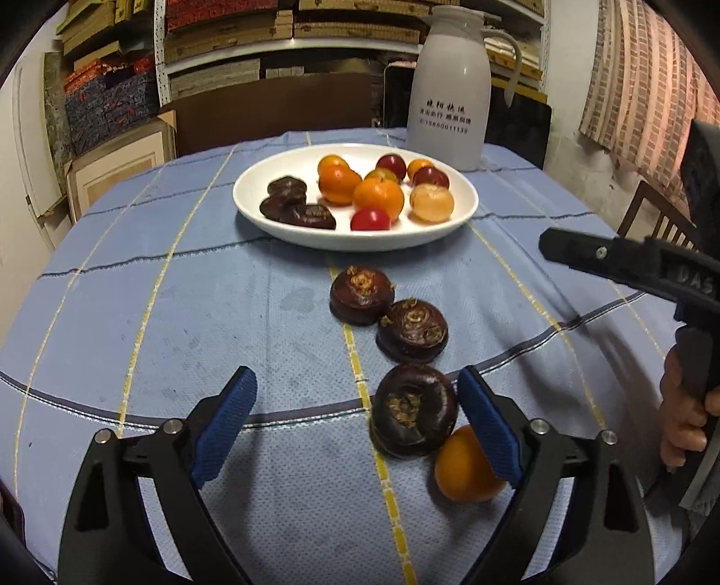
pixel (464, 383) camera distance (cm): 10.5
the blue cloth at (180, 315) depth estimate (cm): 17.7
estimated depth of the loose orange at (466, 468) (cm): 8.8
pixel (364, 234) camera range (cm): 18.2
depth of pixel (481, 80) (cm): 30.0
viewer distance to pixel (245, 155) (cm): 43.6
